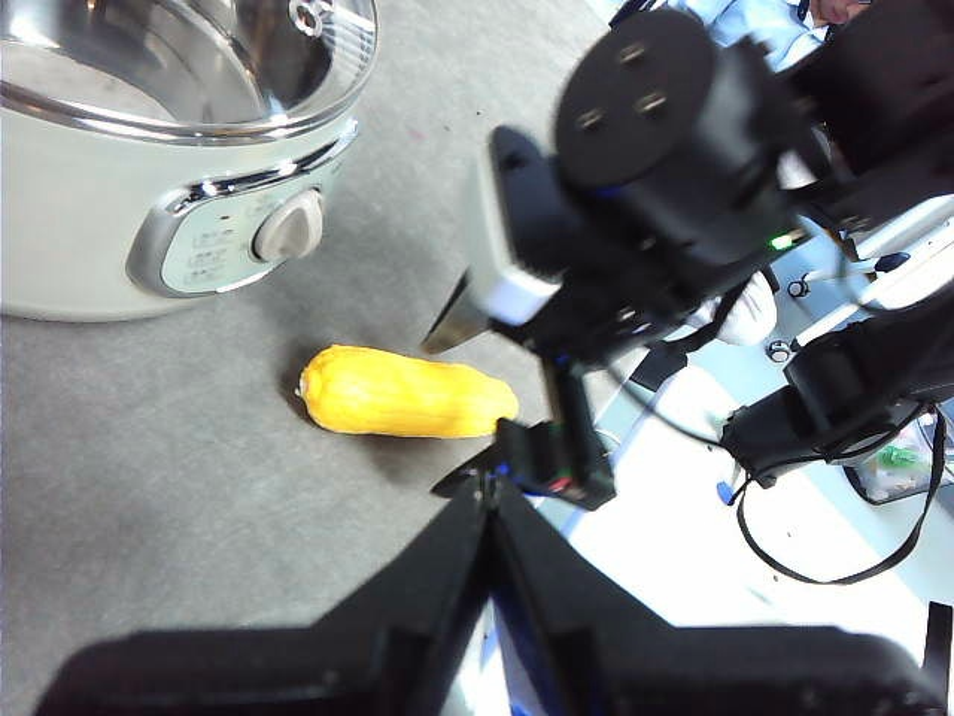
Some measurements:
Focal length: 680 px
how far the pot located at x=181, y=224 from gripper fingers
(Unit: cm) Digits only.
18.4

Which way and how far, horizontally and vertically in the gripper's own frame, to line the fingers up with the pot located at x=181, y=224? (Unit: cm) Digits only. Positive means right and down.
[-11.5, -3.0]

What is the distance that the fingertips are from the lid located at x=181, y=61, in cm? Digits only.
35.6

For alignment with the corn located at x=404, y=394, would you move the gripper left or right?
left

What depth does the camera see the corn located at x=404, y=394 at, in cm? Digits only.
35.4

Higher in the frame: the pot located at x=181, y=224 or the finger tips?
the pot located at x=181, y=224

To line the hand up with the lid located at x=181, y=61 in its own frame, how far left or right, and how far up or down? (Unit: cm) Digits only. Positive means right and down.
[-17.1, -9.4]

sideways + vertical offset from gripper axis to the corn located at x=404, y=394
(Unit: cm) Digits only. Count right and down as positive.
[-4.4, 7.0]

